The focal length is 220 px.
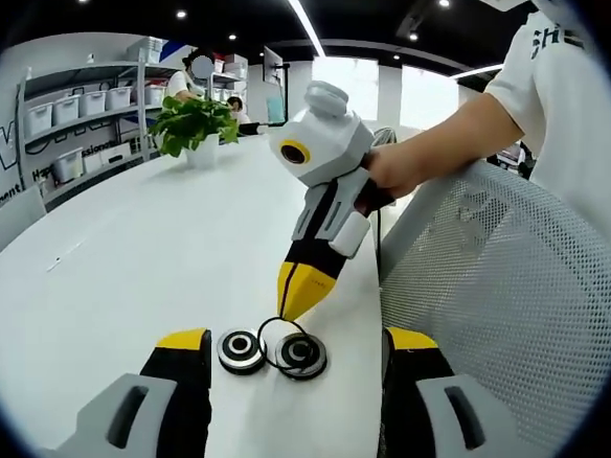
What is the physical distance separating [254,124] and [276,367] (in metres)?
2.041

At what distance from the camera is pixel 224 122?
28.36 inches

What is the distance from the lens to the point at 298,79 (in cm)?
491.2

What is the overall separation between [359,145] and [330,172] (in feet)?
0.112

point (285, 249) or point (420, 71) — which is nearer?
point (285, 249)

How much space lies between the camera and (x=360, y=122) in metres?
0.171

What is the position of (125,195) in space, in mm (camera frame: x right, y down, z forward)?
(-591, -113, 543)

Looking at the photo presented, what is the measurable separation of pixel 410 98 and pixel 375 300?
6.184 m

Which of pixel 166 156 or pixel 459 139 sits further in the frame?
pixel 166 156

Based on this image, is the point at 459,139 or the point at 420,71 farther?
the point at 420,71

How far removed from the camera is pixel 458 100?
4.231 metres

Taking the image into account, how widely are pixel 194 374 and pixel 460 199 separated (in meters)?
0.293

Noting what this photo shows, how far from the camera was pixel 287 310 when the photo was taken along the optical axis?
0.161 metres

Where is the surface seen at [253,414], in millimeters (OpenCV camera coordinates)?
(-40, 143, 123)

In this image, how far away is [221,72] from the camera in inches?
125.56

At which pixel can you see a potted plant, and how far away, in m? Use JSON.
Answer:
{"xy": [188, 122], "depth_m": 0.654}

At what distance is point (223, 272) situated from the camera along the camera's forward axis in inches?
10.68

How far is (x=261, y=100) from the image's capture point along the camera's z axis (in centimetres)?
504.6
